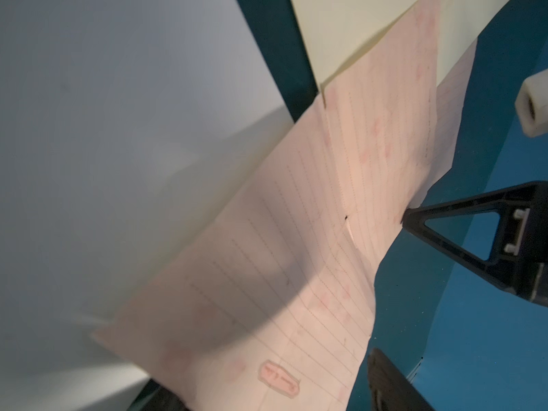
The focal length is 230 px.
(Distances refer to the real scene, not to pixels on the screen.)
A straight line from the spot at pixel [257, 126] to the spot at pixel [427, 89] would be 13.0 cm long.
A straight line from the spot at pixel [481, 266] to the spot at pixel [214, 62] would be 18.1 cm long.
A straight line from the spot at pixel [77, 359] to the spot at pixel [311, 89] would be 11.2 cm long.
